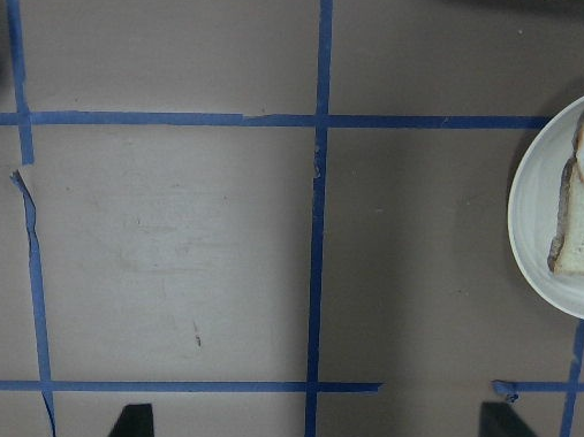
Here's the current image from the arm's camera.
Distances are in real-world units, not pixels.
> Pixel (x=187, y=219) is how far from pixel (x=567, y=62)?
332 mm
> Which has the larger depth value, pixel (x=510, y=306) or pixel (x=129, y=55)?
Pixel (x=510, y=306)
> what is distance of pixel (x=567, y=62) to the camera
437 mm
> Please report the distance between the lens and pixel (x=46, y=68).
413 mm
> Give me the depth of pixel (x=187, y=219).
446 mm
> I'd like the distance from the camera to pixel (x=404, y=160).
446 mm
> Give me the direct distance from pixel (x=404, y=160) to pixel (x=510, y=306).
164 mm
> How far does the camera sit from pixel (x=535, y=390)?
498 mm
